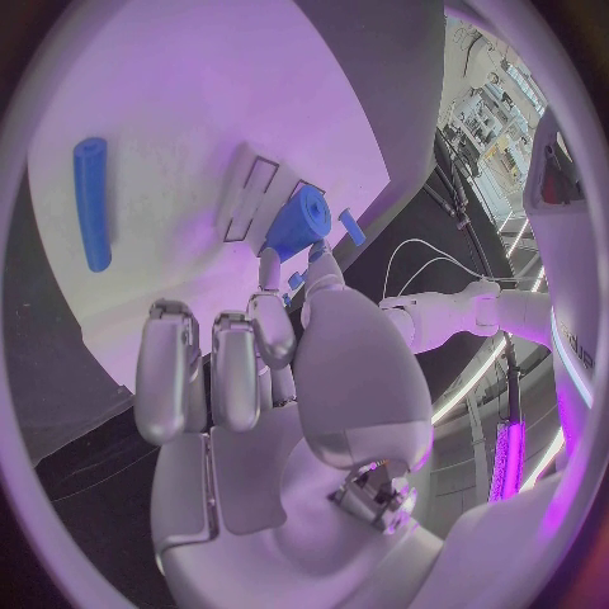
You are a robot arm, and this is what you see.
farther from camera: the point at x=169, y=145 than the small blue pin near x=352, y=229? Nope.
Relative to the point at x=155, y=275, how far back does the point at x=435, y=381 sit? 73.4 centimeters.
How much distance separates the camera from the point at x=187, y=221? 8.9 centimeters.
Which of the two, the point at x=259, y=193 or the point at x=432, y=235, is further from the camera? The point at x=432, y=235.
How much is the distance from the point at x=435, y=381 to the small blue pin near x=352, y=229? 111.3 centimeters.
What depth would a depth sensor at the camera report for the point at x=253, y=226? 11.7 centimeters.
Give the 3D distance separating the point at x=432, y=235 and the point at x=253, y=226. 74.2 centimeters.
